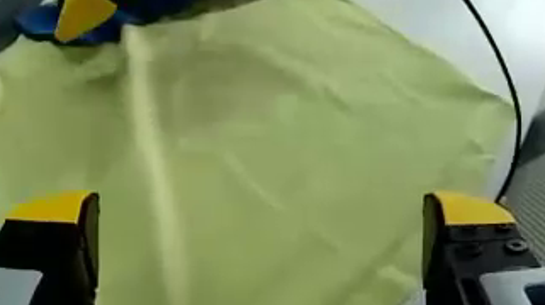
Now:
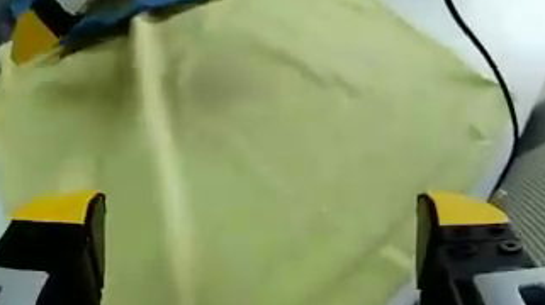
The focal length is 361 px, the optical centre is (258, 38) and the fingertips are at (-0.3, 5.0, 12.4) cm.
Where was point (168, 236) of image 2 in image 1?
[161, 254]
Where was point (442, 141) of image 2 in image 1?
[441, 156]
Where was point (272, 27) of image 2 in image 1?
[266, 42]
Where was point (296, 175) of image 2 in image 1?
[291, 193]
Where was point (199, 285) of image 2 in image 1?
[193, 303]
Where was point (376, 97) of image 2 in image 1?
[374, 112]
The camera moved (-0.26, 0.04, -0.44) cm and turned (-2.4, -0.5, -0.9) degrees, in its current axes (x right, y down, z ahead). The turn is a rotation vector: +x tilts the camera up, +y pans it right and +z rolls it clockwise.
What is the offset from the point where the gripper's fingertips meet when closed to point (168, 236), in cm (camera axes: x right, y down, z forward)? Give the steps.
Same point in image 1: (161, 254)
Lens distortion: too large to triangulate
Depth ~ 15.2 cm
Right of the camera ~ -4.4 cm
Down from the camera ~ 9.6 cm
From the fingertips = (right, down, depth) - fingertips = (-4.4, 9.6, 15.2) - (-0.3, 5.0, 12.4) = (-4.1, 4.6, 2.8) cm
Between the fingers? no
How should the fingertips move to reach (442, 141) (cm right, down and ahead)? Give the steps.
Same point in image 1: (441, 156)
Lens distortion: too large to triangulate
Depth ~ 21.7 cm
Right of the camera ~ 12.6 cm
Down from the camera ~ 7.0 cm
From the fingertips = (right, down, depth) - fingertips = (12.6, 7.0, 21.7) - (-0.3, 5.0, 12.4) = (12.9, 2.0, 9.3) cm
Between the fingers? no
